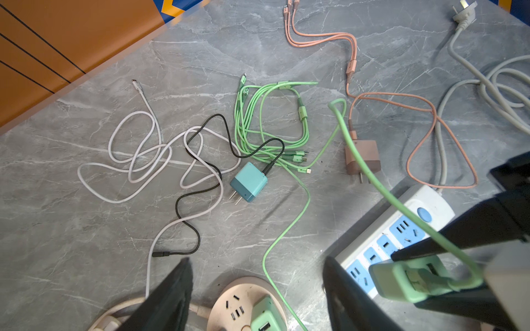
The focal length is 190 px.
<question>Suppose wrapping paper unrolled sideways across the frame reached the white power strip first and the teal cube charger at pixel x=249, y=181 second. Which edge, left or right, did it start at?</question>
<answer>right</answer>
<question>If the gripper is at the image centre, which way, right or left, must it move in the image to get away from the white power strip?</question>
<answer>left</answer>
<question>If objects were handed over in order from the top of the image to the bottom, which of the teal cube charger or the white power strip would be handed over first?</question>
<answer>the teal cube charger</answer>
